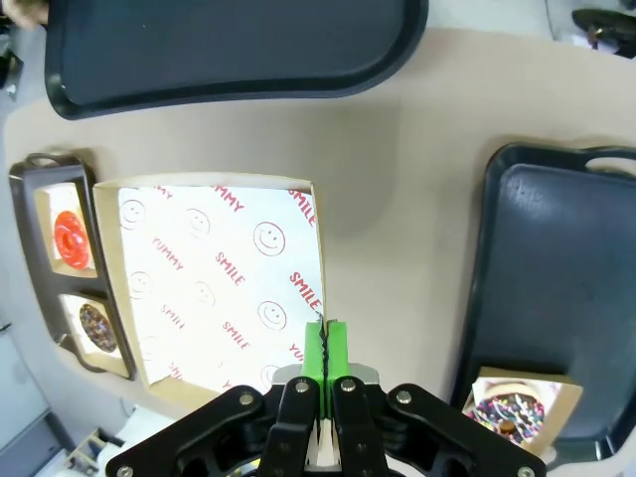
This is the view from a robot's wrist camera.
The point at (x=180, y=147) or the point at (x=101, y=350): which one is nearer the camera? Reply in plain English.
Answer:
The point at (x=180, y=147) is closer.
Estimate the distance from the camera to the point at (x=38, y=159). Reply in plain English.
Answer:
Its depth is about 46.5 cm.
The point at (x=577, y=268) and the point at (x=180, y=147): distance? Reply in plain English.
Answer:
Straight line: 44.5 cm.
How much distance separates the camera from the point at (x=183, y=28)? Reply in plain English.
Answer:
Somewhere near 32.1 cm.
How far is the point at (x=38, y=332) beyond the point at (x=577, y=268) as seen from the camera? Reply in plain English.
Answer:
197.6 cm behind.
